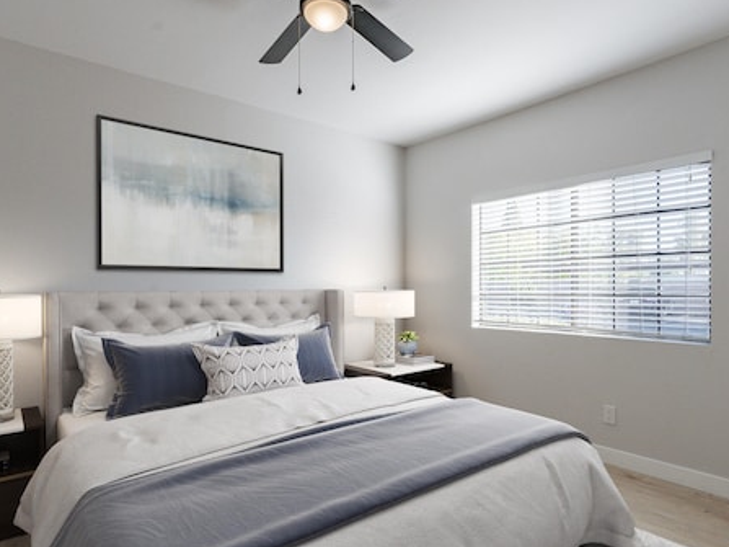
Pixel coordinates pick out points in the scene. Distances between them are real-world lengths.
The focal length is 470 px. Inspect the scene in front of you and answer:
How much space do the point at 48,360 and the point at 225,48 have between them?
205 centimetres

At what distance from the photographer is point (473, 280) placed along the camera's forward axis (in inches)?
165

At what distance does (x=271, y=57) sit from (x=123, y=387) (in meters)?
1.85

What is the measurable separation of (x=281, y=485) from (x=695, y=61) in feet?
10.8

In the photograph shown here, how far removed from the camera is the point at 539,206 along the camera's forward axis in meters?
3.75

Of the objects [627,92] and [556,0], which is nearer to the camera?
[556,0]

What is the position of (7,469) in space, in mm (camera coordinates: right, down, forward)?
(-1817, 1001, 2421)

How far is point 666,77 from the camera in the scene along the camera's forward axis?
2.96 m

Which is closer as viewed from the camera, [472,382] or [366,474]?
[366,474]

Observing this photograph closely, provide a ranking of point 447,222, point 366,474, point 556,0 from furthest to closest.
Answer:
point 447,222
point 556,0
point 366,474

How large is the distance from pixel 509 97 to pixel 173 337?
290cm

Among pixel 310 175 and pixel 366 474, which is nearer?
pixel 366 474

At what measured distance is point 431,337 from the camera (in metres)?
4.47

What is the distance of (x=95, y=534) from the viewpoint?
131 cm

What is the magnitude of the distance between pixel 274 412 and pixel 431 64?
2291mm

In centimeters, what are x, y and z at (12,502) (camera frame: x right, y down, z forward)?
(-176, 115, 237)

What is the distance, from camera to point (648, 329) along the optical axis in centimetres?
309

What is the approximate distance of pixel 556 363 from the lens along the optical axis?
3.51 m

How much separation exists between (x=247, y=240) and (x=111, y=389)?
1.44m

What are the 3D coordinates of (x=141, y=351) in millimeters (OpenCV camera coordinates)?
(-1196, 424, 2551)

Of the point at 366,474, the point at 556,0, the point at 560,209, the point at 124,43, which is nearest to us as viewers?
the point at 366,474

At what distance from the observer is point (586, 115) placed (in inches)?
132

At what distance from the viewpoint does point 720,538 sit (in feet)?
7.43
